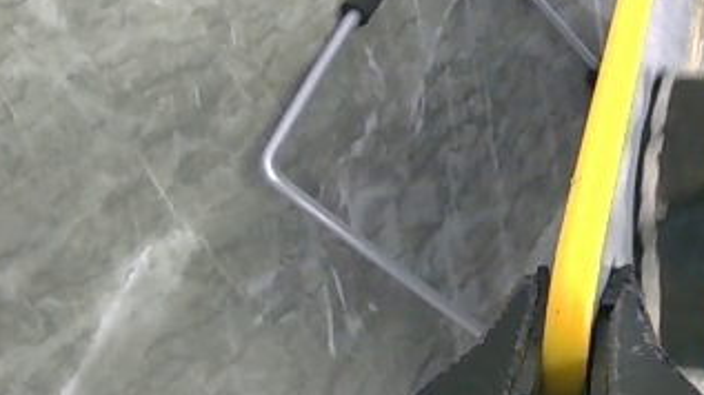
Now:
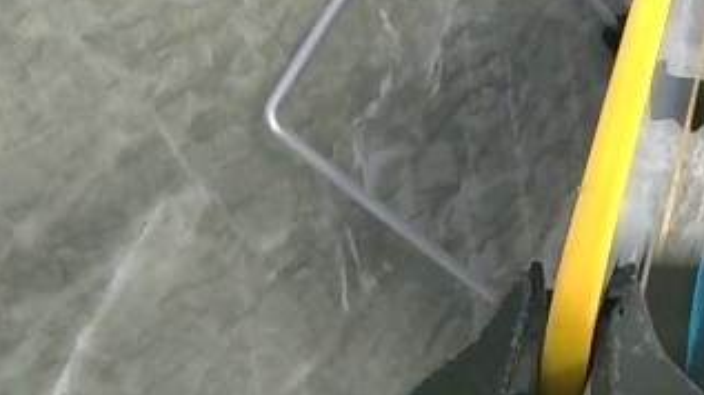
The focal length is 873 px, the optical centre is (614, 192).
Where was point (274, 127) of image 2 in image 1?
[267, 171]
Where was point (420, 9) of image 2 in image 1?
[404, 46]
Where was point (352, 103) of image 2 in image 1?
[338, 141]
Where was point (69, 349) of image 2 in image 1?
out of view
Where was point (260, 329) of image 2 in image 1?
[248, 375]
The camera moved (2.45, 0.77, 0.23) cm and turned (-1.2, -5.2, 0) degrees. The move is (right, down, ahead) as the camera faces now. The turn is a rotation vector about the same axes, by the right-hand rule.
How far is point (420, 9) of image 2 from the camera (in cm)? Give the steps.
Match in image 1: (404, 46)
Lens distortion: small
With the camera's turn undone = (404, 46) rotated by (1.2, 5.2, 0) degrees = (486, 30)
Disparity in x = 486 − 420 = 66 px
Pixels from centre = 486 − 614 = -128 px
Depth = (focal length × move right − pixels from centre × move ahead) ÷ disparity = (873 × 2.45 − (-128) × 0.23) ÷ 66 = (2138.85 − (-29.44)) ÷ 66 = 2168.29 ÷ 66 = 32.9 cm
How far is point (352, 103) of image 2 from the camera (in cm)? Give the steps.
Match in image 1: (338, 141)
Lens distortion: small
With the camera's turn undone = (338, 141) rotated by (1.2, 5.2, 0) degrees = (423, 124)
Disparity in x = 423 − 352 = 71 px
Pixels from centre = 423 − 614 = -191 px
Depth = (focal length × move right − pixels from centre × move ahead) ÷ disparity = (873 × 2.45 − (-191) × 0.23) ÷ 71 = (2138.85 − (-43.93)) ÷ 71 = 2182.78 ÷ 71 = 30.7 cm
